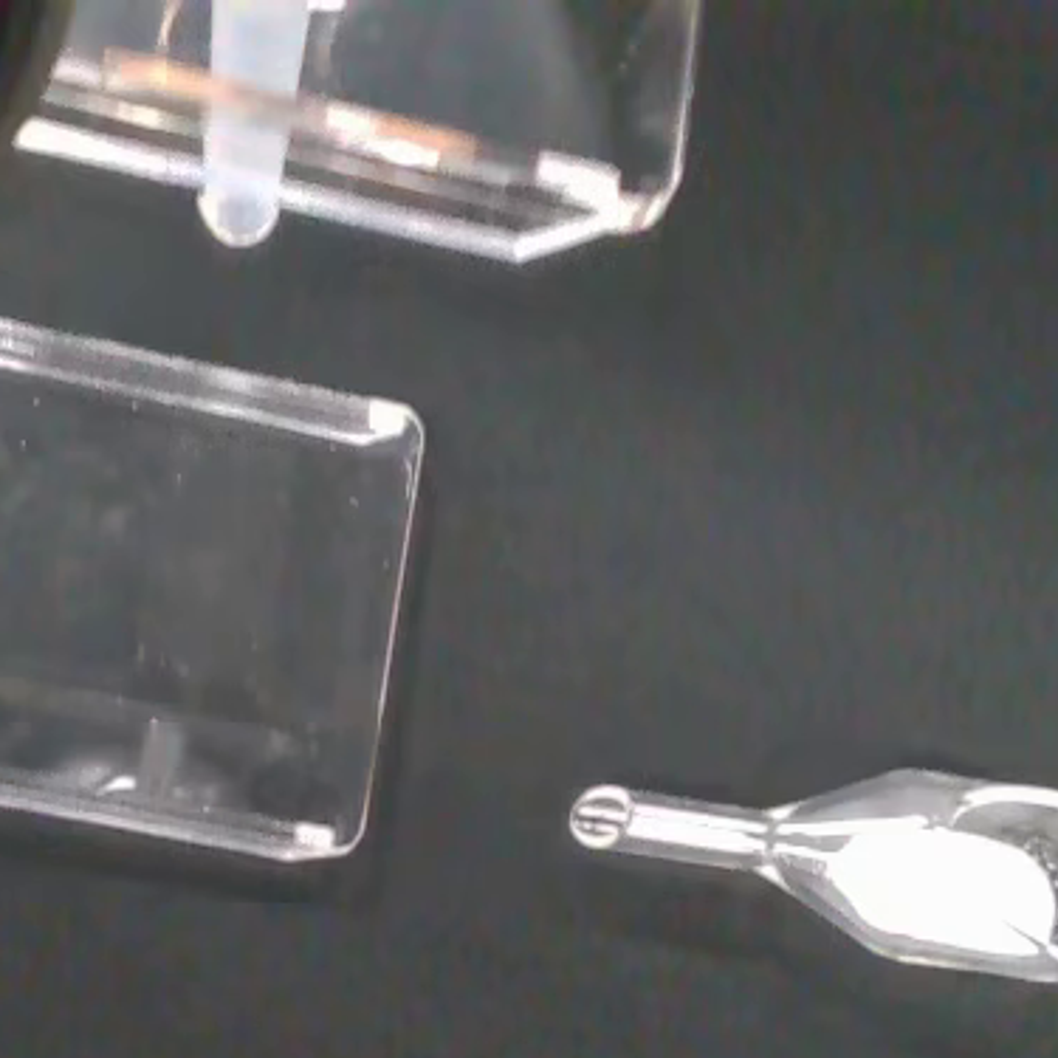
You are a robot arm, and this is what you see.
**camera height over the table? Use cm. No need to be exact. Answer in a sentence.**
It's 31 centimeters up.

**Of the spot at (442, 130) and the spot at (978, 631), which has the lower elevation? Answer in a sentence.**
It's the spot at (978, 631).

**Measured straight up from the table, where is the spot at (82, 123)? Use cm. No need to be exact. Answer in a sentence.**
Its height is 18 centimeters.

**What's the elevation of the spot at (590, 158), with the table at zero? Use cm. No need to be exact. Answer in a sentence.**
Its height is 19 centimeters.

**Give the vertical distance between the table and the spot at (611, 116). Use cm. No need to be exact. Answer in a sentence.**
Its height is 19 centimeters.

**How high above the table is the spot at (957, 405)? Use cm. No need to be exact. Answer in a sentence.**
It's 0 centimeters up.

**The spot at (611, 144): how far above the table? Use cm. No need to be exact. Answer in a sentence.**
It's 19 centimeters up.

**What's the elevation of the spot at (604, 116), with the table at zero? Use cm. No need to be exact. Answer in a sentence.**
Its height is 19 centimeters.

